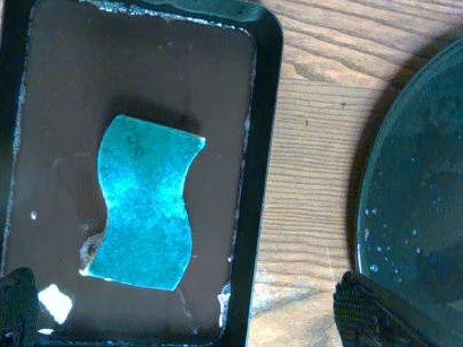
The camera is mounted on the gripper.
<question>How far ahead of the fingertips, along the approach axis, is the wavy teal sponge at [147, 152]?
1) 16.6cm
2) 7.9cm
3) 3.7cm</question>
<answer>1)</answer>
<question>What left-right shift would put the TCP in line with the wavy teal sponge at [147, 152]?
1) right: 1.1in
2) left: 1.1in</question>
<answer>2)</answer>
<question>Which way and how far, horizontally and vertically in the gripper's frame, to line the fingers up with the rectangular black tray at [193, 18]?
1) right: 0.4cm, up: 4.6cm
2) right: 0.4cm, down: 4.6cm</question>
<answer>1)</answer>
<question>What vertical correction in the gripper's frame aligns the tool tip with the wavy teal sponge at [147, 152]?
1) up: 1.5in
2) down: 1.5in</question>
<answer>2)</answer>
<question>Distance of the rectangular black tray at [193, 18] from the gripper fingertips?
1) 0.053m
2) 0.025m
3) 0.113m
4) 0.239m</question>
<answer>4)</answer>
